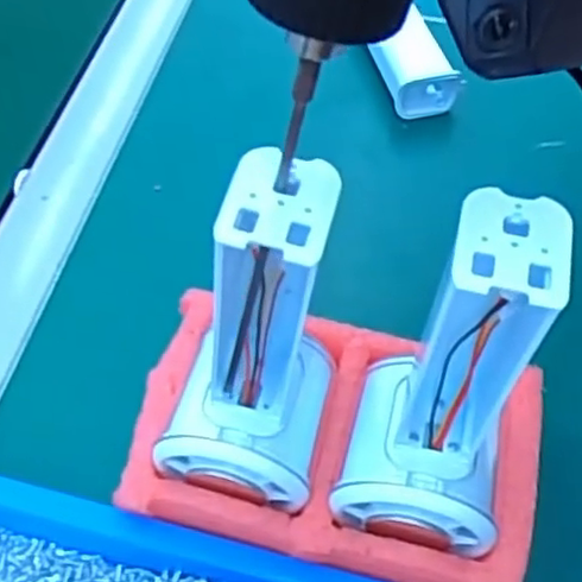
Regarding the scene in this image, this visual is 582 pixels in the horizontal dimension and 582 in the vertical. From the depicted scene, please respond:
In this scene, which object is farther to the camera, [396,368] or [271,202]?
[396,368]

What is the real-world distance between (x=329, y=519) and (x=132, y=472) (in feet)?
0.23

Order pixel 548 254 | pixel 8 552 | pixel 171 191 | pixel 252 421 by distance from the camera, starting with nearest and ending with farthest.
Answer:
pixel 548 254 < pixel 252 421 < pixel 8 552 < pixel 171 191

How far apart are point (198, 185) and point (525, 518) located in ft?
1.51

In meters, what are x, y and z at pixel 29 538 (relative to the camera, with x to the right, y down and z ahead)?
(-0.099, 0.094, 0.282)

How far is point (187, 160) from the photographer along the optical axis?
2.110ft

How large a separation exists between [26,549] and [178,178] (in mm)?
418

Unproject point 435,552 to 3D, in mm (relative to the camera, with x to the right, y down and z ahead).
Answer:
(49, 89, 257)

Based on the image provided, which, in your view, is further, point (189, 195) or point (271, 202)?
point (189, 195)

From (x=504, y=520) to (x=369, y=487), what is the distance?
0.05 metres

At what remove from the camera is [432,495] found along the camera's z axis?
0.24 m

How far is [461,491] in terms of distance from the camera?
0.24 meters

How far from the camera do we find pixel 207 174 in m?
0.66

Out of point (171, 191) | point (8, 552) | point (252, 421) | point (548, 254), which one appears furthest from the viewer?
point (171, 191)

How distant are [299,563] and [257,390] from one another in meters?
0.06

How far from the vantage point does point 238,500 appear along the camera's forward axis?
0.861 ft

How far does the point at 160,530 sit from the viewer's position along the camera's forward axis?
271 mm

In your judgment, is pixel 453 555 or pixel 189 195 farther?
pixel 189 195

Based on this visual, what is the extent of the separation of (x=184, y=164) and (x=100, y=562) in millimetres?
422

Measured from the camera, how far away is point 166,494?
10.37 inches

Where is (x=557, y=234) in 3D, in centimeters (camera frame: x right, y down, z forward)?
(6.2, -1.3, 18.0)

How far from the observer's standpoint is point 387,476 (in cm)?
24.6

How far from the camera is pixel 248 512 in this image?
0.26 m
